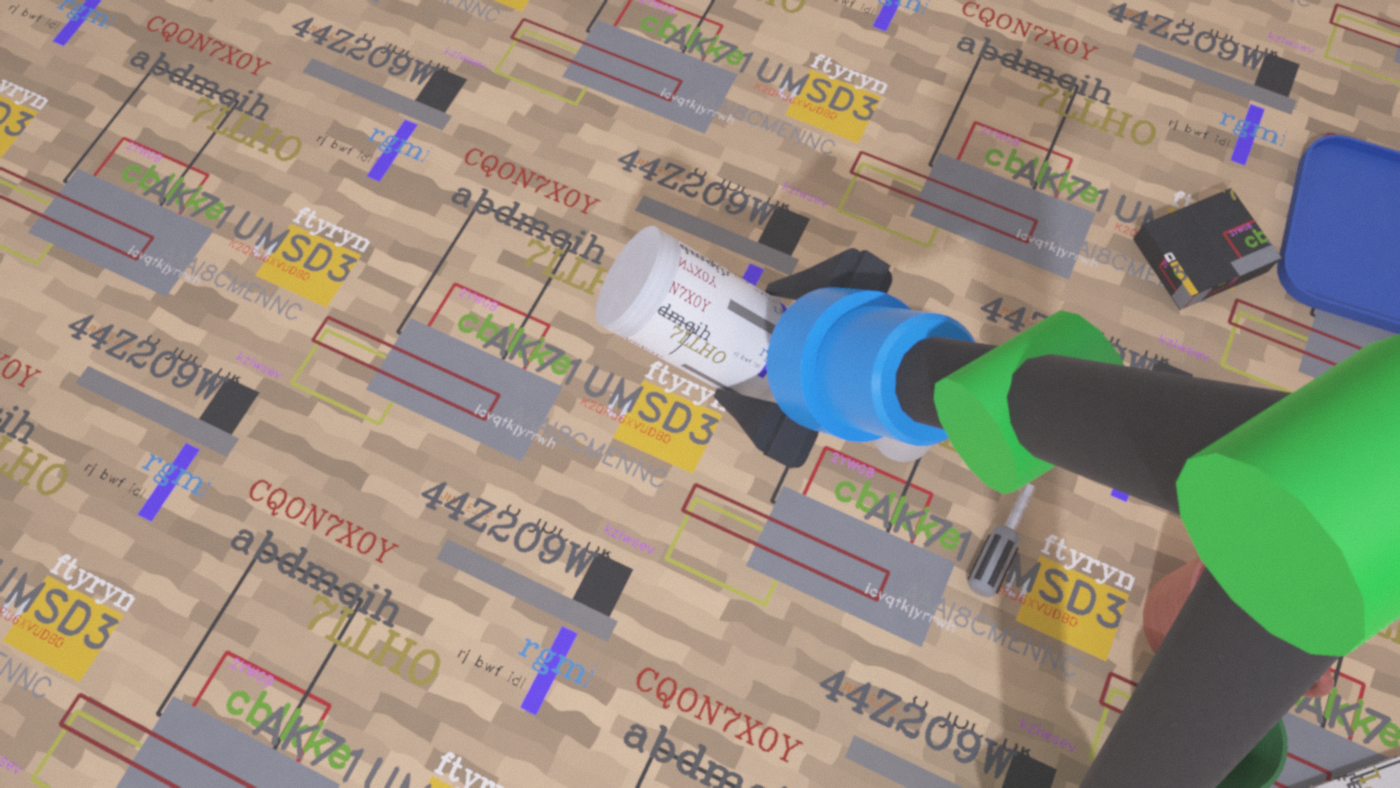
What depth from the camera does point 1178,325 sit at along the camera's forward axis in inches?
37.35

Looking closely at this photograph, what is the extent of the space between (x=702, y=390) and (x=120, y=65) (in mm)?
618

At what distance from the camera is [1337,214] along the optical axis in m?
0.983

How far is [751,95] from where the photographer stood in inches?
40.71

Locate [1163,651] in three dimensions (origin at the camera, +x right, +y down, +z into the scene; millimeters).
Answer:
(153, 85, 380)

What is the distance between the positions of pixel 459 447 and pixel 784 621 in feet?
0.945

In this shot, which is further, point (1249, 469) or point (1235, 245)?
point (1235, 245)

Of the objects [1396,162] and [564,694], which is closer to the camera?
[564,694]

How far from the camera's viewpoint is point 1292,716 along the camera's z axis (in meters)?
0.833

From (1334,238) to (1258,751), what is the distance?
0.459 meters

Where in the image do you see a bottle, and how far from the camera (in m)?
[690, 313], 0.672 m

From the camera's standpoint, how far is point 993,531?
0.869 meters

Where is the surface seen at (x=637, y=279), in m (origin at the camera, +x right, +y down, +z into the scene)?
(-0.036, -0.067, 0.671)

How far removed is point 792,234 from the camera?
0.981 m

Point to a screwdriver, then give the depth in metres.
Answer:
(999, 549), 0.857 metres

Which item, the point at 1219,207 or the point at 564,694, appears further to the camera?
the point at 1219,207

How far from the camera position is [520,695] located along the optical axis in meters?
0.841

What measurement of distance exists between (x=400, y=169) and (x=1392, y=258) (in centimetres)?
84.8

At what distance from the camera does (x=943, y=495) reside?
896mm
